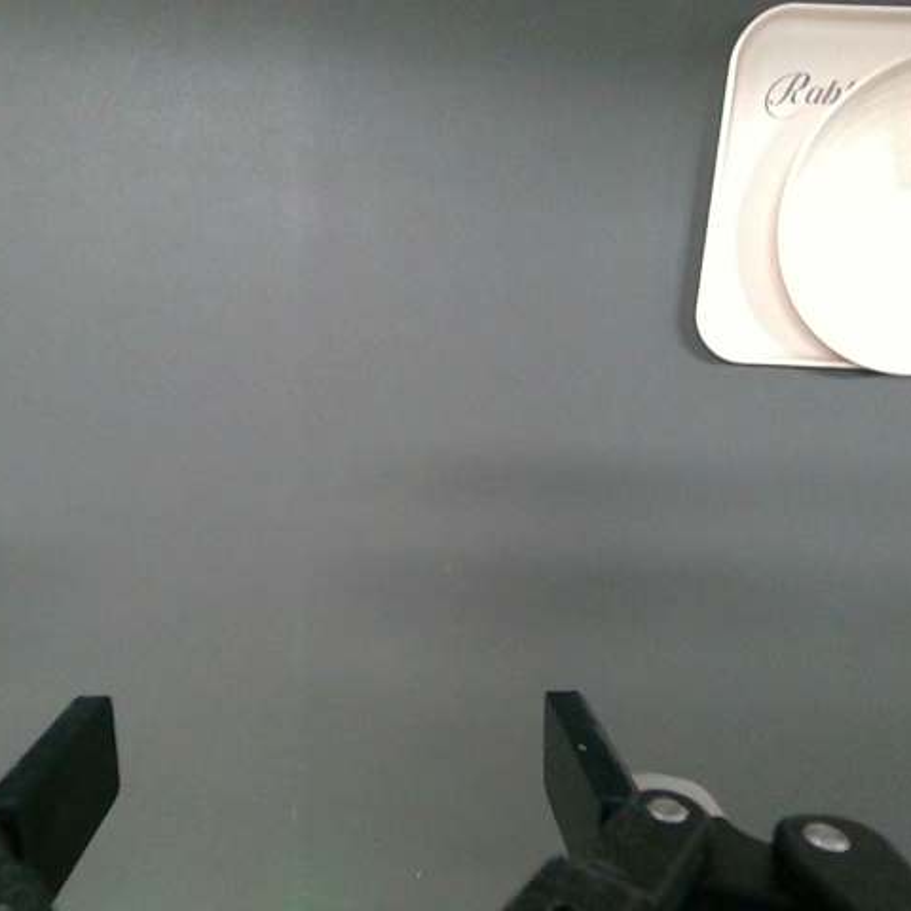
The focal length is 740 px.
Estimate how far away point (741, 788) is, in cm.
58.4
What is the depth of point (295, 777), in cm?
59.5
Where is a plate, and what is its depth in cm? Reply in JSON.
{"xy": [877, 245], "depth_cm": 48.6}
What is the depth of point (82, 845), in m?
0.13
